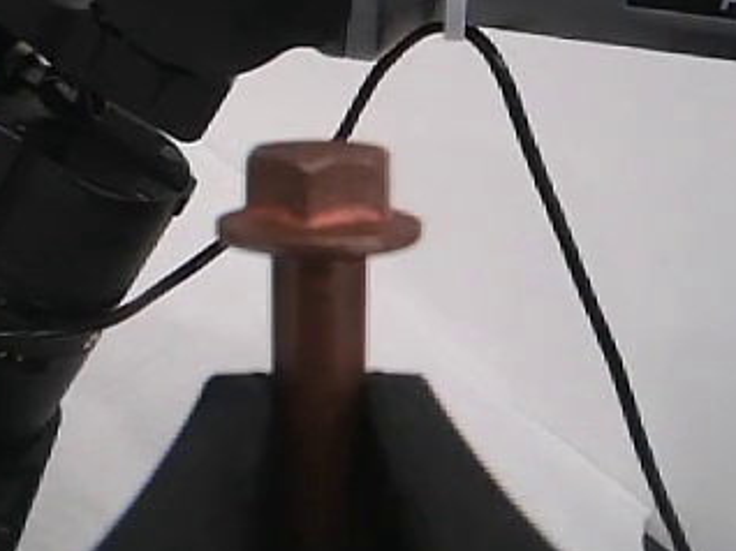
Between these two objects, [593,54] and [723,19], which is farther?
[593,54]

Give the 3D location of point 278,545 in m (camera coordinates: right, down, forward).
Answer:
(-0.008, 0.025, 0.108)

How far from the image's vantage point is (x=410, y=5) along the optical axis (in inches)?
10.63

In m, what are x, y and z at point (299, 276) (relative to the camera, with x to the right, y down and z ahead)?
(-0.006, 0.000, 0.104)

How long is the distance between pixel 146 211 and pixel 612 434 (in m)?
0.55

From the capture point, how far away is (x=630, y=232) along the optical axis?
28.66 inches

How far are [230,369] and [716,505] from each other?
35.1 centimetres

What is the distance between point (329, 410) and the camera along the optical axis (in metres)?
0.11

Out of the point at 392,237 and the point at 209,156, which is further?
the point at 209,156

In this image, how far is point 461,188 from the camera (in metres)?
0.74

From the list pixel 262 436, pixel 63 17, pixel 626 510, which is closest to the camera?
pixel 262 436

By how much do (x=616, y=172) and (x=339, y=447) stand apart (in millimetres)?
636

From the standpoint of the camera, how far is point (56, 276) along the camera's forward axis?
11.00 inches

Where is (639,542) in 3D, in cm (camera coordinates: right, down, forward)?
(16.6, 16.2, 74.2)

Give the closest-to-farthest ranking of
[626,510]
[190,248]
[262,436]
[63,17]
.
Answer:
[262,436] < [63,17] < [190,248] < [626,510]

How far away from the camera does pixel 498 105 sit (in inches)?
28.30

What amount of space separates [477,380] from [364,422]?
674 mm

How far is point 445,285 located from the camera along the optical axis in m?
0.77

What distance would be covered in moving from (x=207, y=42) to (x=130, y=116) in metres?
0.05

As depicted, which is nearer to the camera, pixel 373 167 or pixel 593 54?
pixel 373 167

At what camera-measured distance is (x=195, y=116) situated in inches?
10.96

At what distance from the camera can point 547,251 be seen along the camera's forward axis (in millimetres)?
743

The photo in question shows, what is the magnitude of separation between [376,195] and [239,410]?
0.076 feet
